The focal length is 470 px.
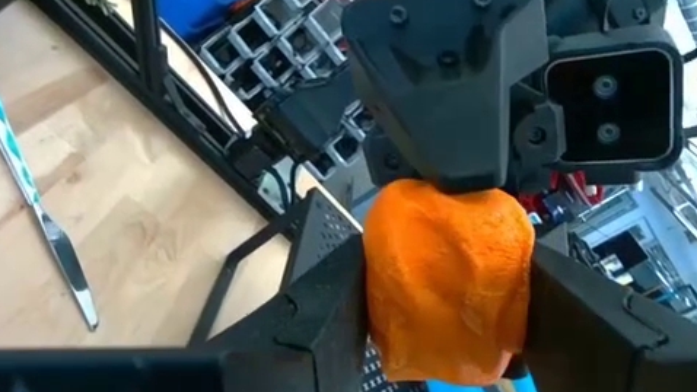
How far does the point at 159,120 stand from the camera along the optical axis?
1.859 feet

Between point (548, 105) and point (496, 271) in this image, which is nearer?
point (496, 271)

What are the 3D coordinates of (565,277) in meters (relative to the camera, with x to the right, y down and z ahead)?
(0.037, 0.014, 0.078)

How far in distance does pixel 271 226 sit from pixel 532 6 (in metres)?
0.418

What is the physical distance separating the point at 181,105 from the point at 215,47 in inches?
68.51

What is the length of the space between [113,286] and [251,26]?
6.222ft

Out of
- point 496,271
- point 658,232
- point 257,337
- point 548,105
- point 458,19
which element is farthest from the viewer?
point 658,232

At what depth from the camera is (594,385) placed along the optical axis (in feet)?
0.217

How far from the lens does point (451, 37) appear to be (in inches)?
5.24

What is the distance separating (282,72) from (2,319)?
1949 mm

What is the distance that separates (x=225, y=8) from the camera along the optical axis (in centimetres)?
213.9

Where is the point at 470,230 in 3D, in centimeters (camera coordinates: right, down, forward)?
(2.3, 0.6, 8.7)

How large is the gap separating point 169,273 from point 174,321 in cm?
4.7

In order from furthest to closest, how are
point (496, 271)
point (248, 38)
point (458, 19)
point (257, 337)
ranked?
point (248, 38)
point (458, 19)
point (496, 271)
point (257, 337)

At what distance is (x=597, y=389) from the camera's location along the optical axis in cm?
6.6

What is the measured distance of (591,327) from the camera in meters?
0.066

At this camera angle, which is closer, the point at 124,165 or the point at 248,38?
the point at 124,165

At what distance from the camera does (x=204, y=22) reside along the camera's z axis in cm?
211.2

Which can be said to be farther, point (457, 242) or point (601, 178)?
point (601, 178)

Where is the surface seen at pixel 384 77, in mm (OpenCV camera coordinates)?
(10, -32, 128)

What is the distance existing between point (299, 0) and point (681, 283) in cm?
508.1

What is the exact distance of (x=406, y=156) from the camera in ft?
0.359

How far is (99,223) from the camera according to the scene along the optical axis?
0.432m
